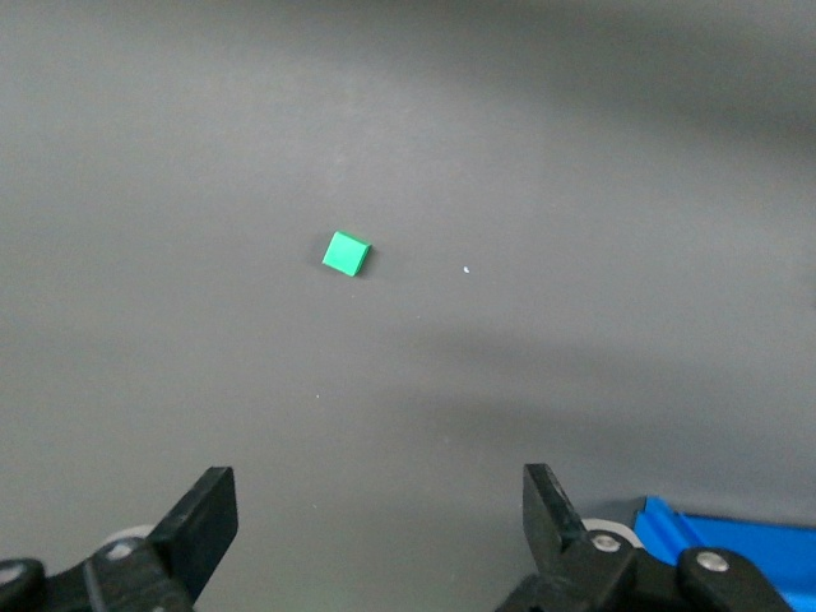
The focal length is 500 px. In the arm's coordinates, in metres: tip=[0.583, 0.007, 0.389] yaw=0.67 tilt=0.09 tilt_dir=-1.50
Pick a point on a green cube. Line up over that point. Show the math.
Green cube: at (346, 253)
Going straight down, the gripper lands at: (421, 309)
Gap right in the picture: about -0.077 m
Gap up in the picture: about 0.066 m
Picture right, in the arm's axes = (cos(yaw), sin(yaw)) = (cos(0.67), sin(0.67)) = (0.784, 0.621)
Picture up, in the arm's axes = (-sin(yaw), cos(yaw)) = (-0.621, 0.784)
Move = gap right * picture right + gap up * picture up = -0.077 * (0.784, 0.621) + 0.066 * (-0.621, 0.784) = (-0.101, 0.004) m
New position = tip + move = (0.583, 0.007) + (-0.101, 0.004) = (0.482, 0.011) m
Length of the move = sqrt((-0.101)^2 + 0.004^2) = 0.101 m
Lined up to begin with (within 0.02 m)? 0.101 >= 0.02, so no
